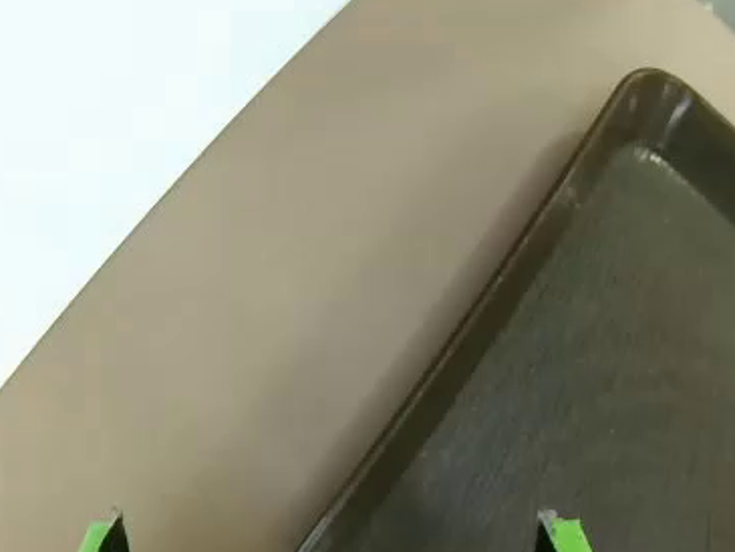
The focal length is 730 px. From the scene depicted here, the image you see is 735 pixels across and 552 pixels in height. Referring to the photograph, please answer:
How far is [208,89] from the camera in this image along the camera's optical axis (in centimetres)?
27.0

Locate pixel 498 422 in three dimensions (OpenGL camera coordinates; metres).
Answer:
(0.048, -0.053, -0.258)

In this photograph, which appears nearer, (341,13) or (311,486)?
(311,486)

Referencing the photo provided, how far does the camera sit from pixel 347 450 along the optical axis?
249 millimetres

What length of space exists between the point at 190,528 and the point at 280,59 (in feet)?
0.592

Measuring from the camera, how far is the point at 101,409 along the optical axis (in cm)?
23.5

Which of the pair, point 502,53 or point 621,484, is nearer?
point 621,484

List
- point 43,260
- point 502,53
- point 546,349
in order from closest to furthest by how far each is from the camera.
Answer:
point 43,260 → point 546,349 → point 502,53

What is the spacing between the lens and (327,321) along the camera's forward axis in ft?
0.847

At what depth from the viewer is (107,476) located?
23.0 centimetres

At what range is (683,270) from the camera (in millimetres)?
290

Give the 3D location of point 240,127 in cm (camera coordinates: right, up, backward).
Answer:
(-4.8, 5.7, -26.9)

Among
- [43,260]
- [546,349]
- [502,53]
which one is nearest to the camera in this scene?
[43,260]

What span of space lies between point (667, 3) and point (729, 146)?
9.2 cm

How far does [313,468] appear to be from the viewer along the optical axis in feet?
0.803

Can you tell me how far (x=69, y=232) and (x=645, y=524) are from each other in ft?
0.806

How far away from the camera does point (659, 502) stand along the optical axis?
26.4cm

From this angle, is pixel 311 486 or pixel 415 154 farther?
pixel 415 154

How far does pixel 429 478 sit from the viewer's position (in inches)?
9.75

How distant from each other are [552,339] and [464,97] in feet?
0.341

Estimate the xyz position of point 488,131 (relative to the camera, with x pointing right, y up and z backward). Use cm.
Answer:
(4.9, 5.9, -28.9)

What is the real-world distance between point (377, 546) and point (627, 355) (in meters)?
0.123

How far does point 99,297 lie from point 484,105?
6.65 inches
